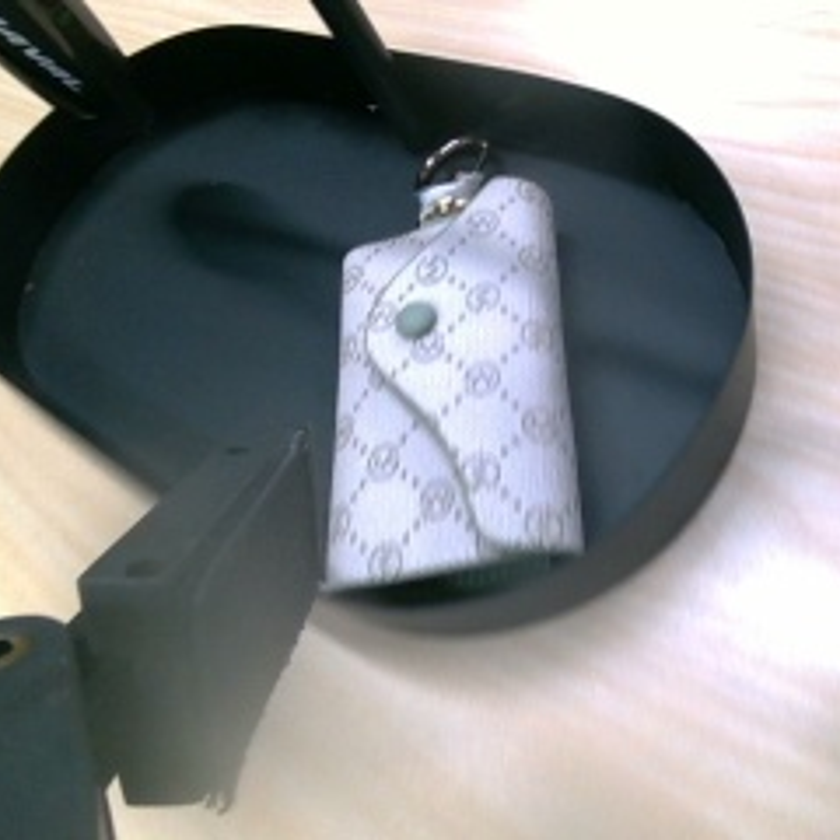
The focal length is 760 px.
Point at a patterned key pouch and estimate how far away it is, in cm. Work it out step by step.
Location: (456, 386)
Endpoints: (337, 387), (564, 367)
Size in the image = √((564 - 337)² + (387 - 367)²) = 228 px
Actual size ≈ 5.9 cm
Distance from the camera = focal length · actual size / size in the image = 760 · 5.9 / 228 = 19.7 cm
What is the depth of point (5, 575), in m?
0.232
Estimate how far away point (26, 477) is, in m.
0.250
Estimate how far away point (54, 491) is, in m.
0.242
